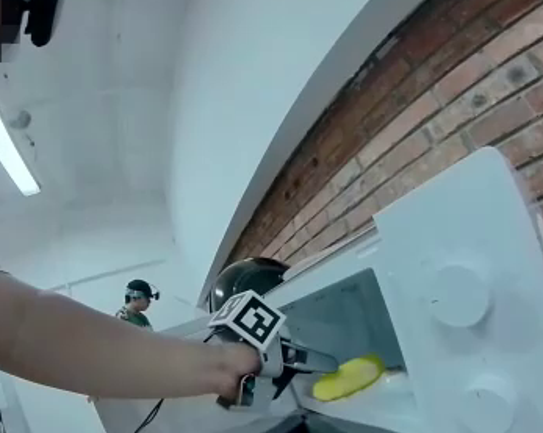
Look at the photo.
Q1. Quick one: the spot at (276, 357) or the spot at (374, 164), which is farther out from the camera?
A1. The more distant is the spot at (374, 164).

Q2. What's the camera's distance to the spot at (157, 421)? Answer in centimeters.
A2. The spot at (157, 421) sits about 29.4 centimetres away.

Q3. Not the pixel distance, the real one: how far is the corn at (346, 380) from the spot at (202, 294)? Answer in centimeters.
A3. About 216.2 centimetres, straight-line.

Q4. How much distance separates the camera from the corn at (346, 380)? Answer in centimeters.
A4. I'd estimate 30.6 centimetres.

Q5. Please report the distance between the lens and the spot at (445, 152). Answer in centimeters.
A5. Maybe 39.7 centimetres.

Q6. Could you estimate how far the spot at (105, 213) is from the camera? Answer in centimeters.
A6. Looks like 296.9 centimetres.

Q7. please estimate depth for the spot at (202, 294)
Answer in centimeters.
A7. The spot at (202, 294) sits about 225.1 centimetres away.

